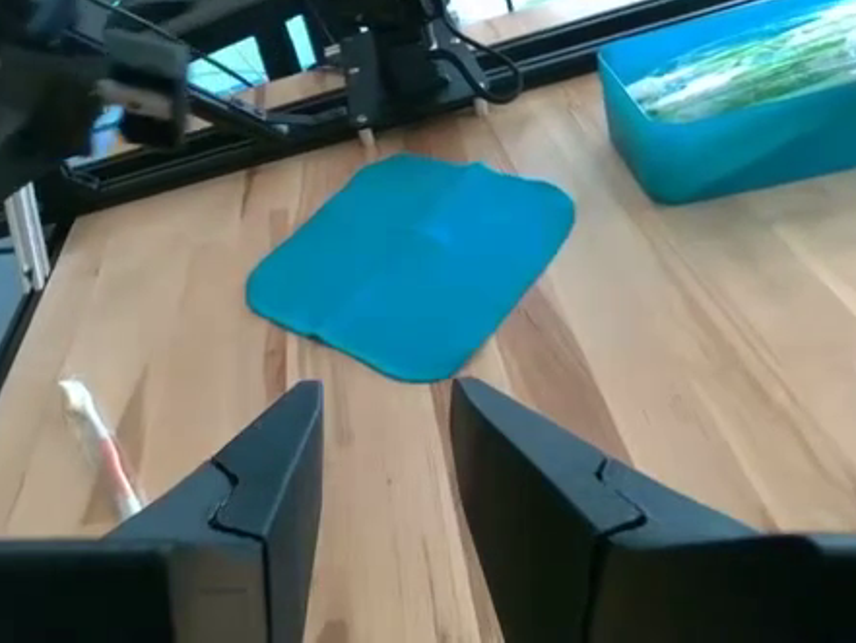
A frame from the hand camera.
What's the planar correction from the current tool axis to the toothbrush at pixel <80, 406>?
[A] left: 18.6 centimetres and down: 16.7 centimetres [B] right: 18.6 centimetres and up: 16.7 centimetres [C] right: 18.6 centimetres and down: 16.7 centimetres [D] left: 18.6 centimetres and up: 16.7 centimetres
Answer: A
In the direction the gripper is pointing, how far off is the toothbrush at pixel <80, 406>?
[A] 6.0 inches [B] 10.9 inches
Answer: B
